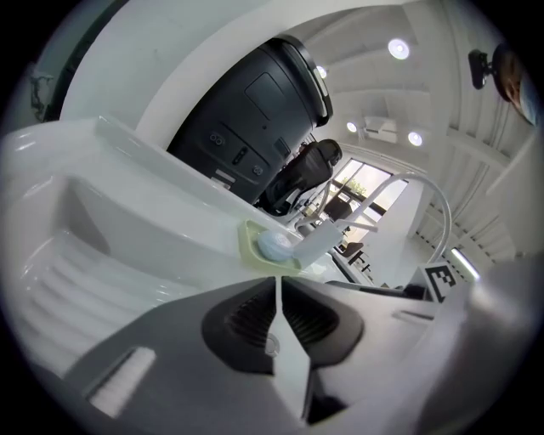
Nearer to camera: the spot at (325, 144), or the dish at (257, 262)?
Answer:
the dish at (257, 262)
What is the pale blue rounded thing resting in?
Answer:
A pale green tray
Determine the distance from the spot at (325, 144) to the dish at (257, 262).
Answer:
107.0 centimetres
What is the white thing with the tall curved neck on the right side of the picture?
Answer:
It looks like a tap arching up over the white basin.
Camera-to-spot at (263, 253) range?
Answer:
19.0 centimetres
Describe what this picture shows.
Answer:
A fisheye view from a gripper over a white sink, with a curved tap, a pale green tray, a big black machine and a bright room with ceiling lights behind.
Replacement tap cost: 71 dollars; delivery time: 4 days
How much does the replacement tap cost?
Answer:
71 dollars
